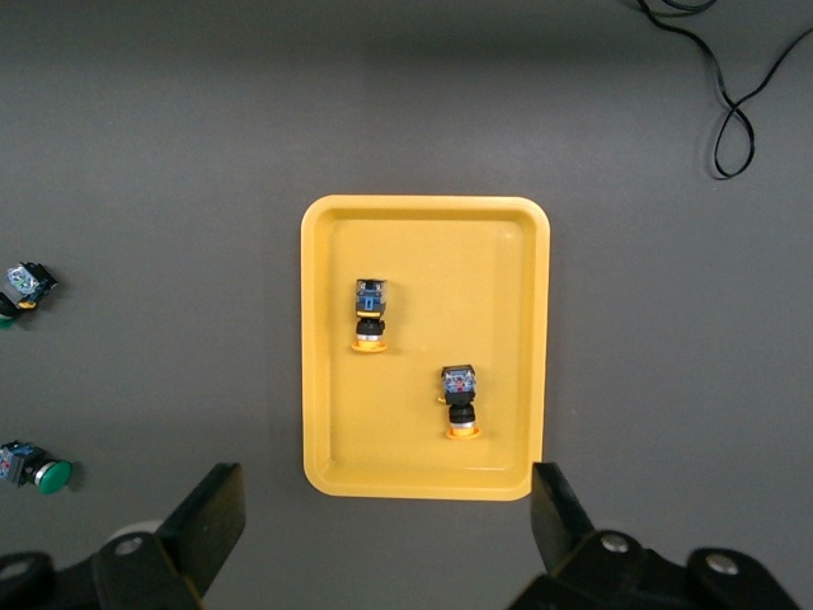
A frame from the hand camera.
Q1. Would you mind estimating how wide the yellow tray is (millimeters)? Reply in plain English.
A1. The real-world width of the yellow tray is close to 265 mm.

